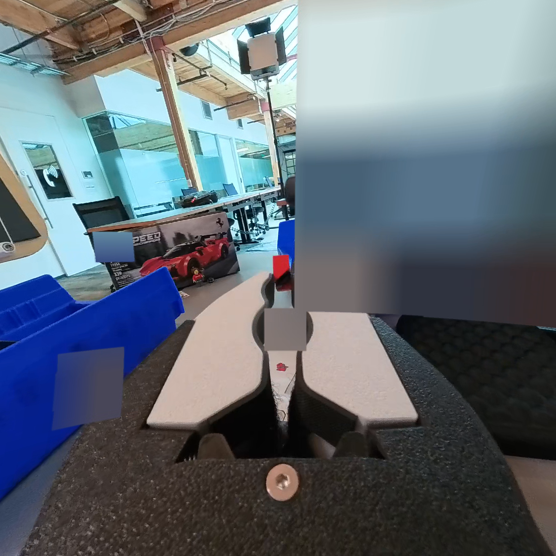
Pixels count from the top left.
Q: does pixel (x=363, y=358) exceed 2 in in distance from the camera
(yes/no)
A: yes
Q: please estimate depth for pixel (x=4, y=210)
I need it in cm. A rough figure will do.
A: Pixel (x=4, y=210) sits about 41 cm away.
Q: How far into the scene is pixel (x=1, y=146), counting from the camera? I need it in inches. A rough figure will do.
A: Pixel (x=1, y=146) sits about 152 in away.
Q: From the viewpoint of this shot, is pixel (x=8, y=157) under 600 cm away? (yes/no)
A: yes
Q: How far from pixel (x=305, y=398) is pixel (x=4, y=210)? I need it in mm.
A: Close to 544 mm.
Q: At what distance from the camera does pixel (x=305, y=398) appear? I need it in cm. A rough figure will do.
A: I'd say 7 cm.
